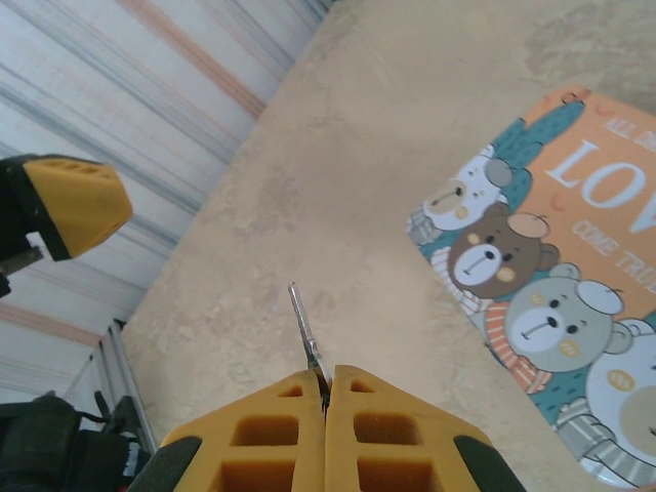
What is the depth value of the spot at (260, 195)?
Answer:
Approximately 57.2 cm.
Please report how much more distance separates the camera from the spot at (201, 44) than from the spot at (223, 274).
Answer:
It's 13.3 cm farther away.
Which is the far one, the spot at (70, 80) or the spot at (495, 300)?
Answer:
The spot at (70, 80) is the farther one.
